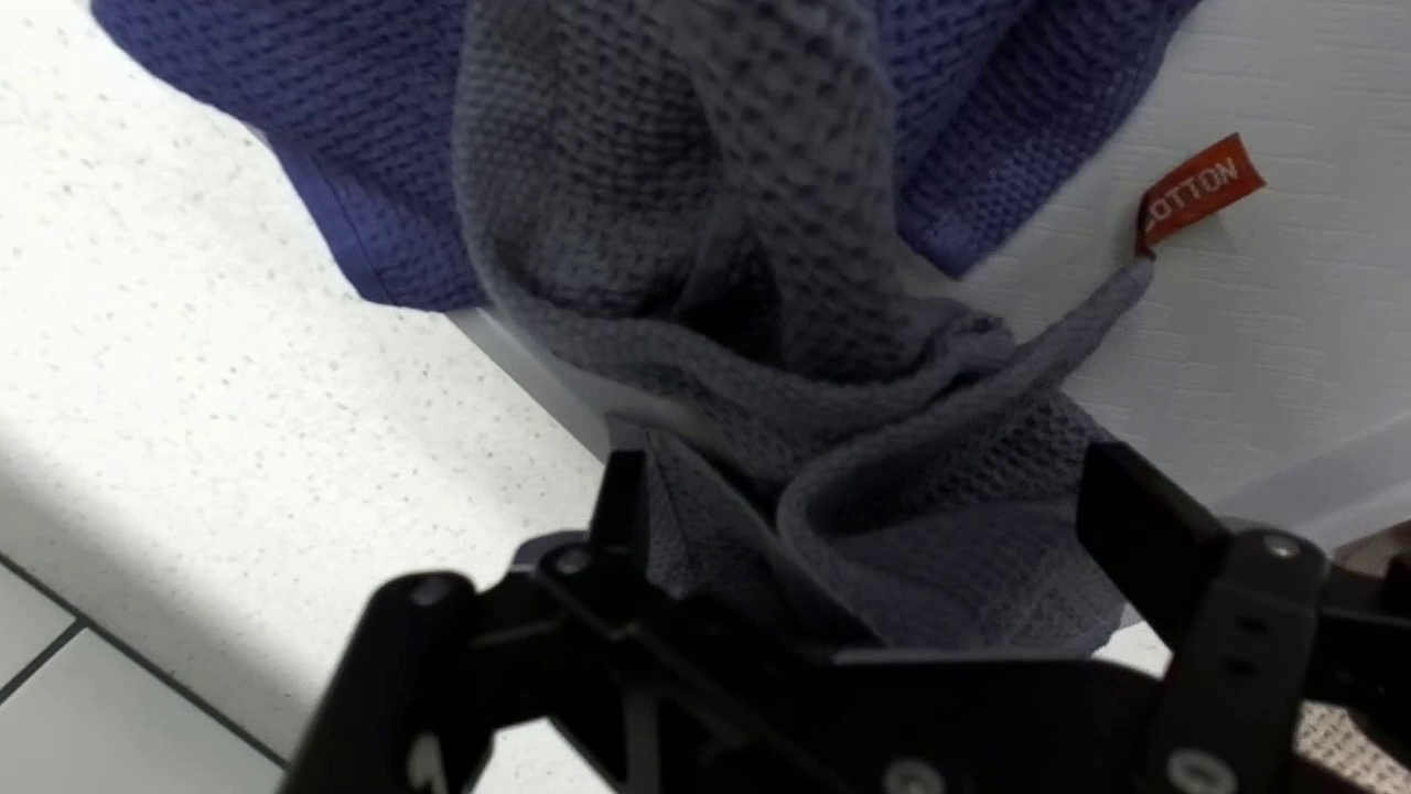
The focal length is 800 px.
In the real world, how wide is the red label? 0.5 inches
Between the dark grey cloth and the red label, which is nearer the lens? the dark grey cloth
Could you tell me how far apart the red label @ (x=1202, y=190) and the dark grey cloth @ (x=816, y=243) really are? 4.3 inches
